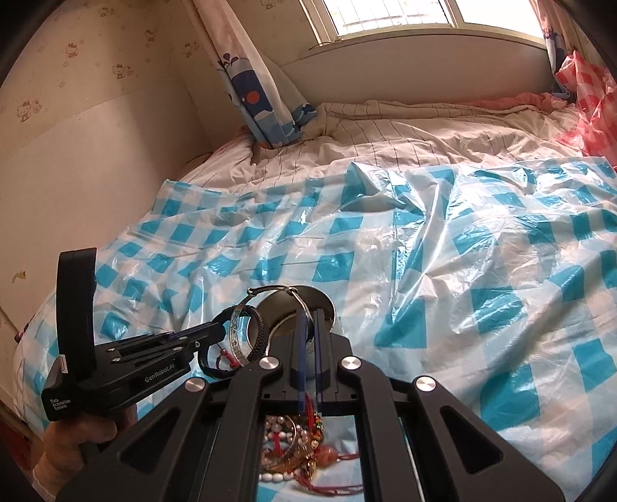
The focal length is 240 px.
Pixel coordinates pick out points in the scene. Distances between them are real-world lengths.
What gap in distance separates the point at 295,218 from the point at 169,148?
89.2cm

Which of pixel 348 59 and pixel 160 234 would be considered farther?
pixel 348 59

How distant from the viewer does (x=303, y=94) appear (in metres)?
0.878

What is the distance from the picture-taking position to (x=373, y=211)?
431 millimetres

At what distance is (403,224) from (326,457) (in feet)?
1.111

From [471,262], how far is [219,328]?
28.6 centimetres

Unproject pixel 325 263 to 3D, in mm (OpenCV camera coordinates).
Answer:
(24, 6, 357)

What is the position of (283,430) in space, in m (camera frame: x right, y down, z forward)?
(-0.025, 0.165, 0.185)

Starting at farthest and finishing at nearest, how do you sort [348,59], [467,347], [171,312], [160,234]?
[348,59]
[160,234]
[171,312]
[467,347]

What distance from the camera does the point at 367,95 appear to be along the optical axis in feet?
2.653

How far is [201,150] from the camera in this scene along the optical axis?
3.609ft

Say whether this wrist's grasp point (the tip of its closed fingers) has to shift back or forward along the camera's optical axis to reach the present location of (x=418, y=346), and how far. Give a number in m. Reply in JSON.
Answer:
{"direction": "forward", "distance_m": 0.076}

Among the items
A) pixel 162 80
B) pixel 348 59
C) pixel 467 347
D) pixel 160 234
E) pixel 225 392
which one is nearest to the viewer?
pixel 225 392

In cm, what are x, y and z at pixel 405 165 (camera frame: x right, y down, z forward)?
(23.1, -22.5, 50.8)

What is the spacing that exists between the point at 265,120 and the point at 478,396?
1.004 meters

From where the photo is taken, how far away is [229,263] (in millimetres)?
444

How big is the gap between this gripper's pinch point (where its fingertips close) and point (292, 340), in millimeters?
32

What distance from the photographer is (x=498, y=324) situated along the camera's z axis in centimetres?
16.7

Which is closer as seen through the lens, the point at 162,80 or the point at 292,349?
the point at 292,349

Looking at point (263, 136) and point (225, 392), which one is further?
point (263, 136)

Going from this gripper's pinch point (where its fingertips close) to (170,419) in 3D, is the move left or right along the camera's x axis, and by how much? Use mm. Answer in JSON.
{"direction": "left", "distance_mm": 44}

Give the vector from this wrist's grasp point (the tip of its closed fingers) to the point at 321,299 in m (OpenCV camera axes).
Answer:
(0.011, 0.007, 0.123)

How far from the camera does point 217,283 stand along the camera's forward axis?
0.385 m

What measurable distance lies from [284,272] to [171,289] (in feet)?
0.795

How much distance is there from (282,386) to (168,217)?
0.692 m

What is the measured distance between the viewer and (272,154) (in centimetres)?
85.0

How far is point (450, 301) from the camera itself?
0.219m
